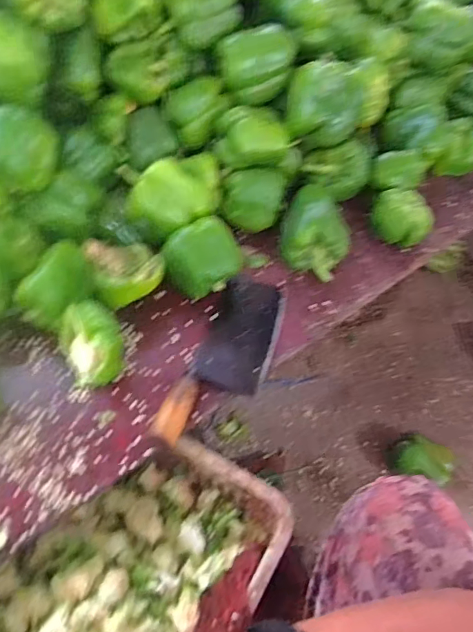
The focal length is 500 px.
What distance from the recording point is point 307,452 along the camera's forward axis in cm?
91.6

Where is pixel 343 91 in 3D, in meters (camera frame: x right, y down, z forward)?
(0.144, -0.299, 0.709)

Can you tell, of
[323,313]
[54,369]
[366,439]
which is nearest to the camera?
[54,369]

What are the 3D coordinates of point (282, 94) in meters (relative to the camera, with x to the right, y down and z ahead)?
(0.063, -0.306, 0.733)

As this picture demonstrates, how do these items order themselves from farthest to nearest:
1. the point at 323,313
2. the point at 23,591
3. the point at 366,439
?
the point at 366,439
the point at 323,313
the point at 23,591

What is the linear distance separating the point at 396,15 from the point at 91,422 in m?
0.783

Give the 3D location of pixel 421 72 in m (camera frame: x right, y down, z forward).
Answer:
(0.309, -0.403, 0.889)

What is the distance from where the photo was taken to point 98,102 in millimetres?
728

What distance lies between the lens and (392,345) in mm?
1033

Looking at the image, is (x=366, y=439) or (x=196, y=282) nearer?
(x=196, y=282)

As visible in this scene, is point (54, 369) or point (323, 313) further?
point (323, 313)

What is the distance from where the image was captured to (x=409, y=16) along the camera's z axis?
843 millimetres

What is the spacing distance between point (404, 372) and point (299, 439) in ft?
0.856

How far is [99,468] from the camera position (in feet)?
1.766

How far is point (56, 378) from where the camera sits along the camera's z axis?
2.000ft

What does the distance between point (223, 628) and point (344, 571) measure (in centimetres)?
15.4

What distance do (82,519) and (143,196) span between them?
0.412 m

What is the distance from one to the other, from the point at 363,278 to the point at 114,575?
0.514 m

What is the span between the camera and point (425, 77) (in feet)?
2.904

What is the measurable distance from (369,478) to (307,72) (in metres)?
0.648

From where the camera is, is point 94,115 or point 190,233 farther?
point 94,115

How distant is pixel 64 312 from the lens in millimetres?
598

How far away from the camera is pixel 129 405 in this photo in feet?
1.925
